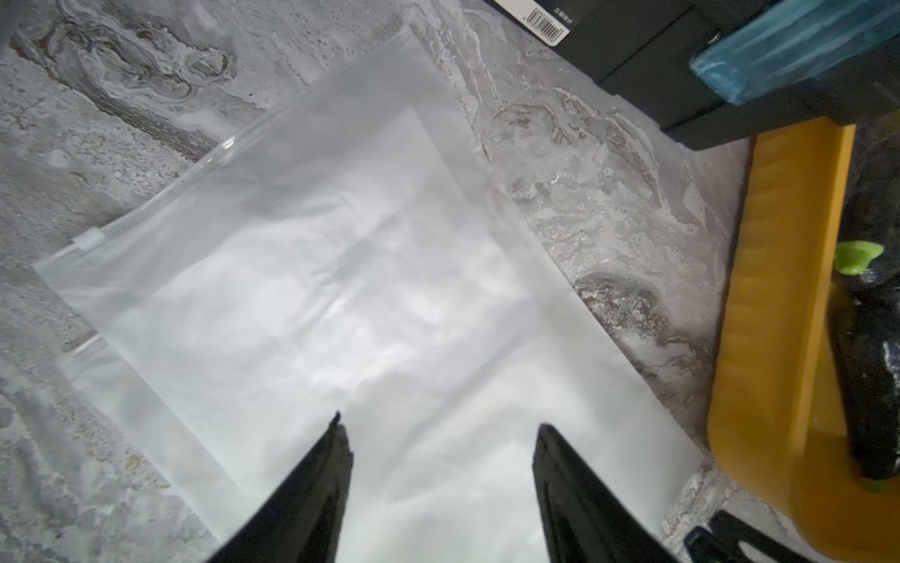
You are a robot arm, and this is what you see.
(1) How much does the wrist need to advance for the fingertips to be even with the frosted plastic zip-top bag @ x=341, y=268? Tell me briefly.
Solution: Something like 12.2 cm.
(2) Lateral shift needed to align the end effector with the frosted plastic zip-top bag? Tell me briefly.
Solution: Best guess: 6.7 cm left.
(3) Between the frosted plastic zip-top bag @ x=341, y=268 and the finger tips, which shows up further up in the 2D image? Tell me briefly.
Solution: The frosted plastic zip-top bag @ x=341, y=268 is further up in the 2D image.
